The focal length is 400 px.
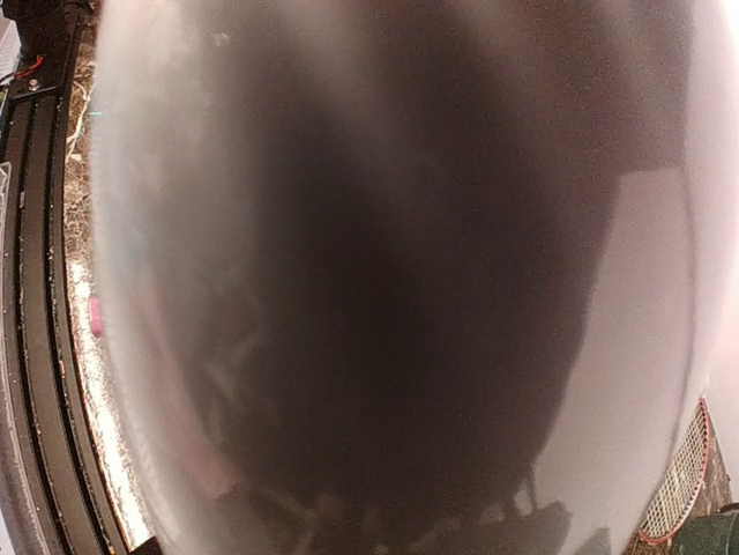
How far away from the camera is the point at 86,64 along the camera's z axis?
13.55 inches

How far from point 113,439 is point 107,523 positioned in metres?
0.059

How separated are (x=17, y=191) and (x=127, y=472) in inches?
10.36

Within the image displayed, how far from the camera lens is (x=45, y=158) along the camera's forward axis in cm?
28.1

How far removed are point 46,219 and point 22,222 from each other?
0.081 ft

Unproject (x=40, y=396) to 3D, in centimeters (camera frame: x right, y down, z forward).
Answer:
(-22.5, 8.3, 20.9)

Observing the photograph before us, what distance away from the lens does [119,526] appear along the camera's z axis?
192mm

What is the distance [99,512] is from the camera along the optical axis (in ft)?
0.629

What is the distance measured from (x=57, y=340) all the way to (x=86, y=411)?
5.8 cm

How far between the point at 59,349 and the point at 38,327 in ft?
0.083

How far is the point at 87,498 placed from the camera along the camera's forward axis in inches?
7.59

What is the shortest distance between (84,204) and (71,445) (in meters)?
0.196

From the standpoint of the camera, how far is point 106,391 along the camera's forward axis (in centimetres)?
23.0

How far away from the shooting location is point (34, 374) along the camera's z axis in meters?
0.213

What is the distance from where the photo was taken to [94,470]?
0.666 feet

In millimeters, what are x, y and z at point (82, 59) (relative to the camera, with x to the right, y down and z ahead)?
(-333, -264, 346)

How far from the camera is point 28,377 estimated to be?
0.211 m

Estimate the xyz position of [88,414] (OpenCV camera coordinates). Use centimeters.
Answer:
(-18.6, 9.3, 21.8)
